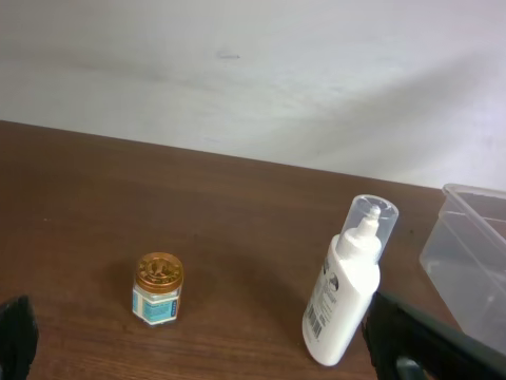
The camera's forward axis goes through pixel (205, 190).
<question>Where does the bottle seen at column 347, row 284 lie, in mm, relative to the point between the gripper's closed fingertips? Use camera axes x right, y down, z forward.</question>
<answer>98, 30, 136</answer>
<question>Give the coordinates of the jar relative to where the fingertips meet when the gripper is closed, in mm, camera axes x right, y down, z forward.</question>
<answer>-35, 33, 181</answer>
